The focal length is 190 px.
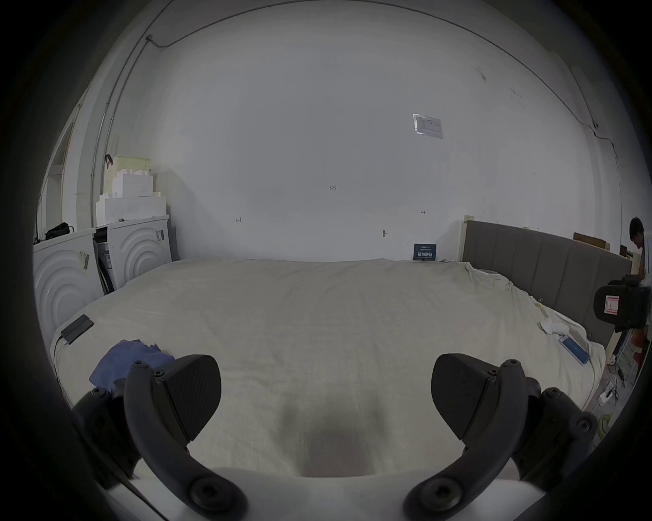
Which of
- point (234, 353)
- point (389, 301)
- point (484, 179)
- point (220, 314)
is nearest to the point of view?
point (234, 353)

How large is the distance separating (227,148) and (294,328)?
129.9 cm

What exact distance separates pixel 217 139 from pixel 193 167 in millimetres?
289

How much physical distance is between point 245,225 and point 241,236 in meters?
0.084

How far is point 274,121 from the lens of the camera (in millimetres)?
1039

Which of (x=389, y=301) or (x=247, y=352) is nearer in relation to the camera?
(x=247, y=352)

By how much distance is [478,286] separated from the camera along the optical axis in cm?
69.7

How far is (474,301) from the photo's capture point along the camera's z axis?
576mm

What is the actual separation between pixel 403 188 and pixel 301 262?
2.654 ft

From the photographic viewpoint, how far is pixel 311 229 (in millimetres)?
1222

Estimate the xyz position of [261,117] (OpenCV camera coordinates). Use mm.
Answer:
(-448, -988, 1028)

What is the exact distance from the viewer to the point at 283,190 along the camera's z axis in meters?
1.165

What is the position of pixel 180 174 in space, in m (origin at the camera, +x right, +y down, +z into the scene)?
(-1.163, -0.687, 1.137)

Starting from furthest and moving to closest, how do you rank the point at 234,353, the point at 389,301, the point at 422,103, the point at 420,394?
the point at 422,103
the point at 389,301
the point at 234,353
the point at 420,394

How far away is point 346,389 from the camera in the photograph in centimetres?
30.6

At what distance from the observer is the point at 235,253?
1281 millimetres

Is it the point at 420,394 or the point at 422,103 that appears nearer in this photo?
the point at 420,394

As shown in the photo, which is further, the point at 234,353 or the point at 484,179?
the point at 484,179

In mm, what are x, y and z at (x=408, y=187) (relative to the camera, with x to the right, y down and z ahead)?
(530, -481, 1129)

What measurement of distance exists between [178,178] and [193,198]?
0.256 metres

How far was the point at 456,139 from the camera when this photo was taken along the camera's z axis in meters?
1.005

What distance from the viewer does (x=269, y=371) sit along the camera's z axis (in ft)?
1.114

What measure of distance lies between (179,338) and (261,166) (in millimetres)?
1115
